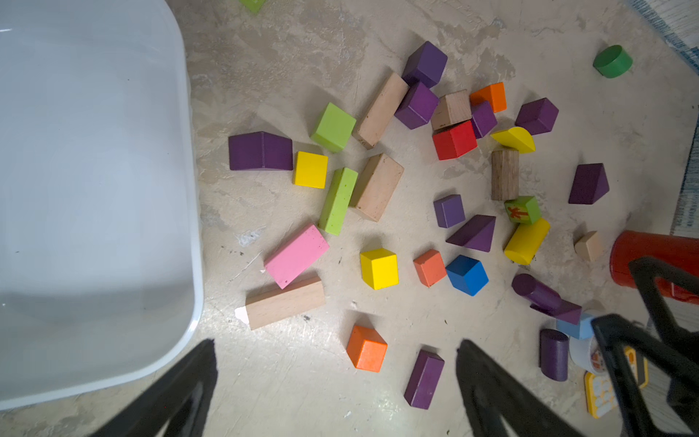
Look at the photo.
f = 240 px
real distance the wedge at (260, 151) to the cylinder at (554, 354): 18.2 inches
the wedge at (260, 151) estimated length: 2.2 inches
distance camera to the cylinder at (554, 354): 13.6 inches
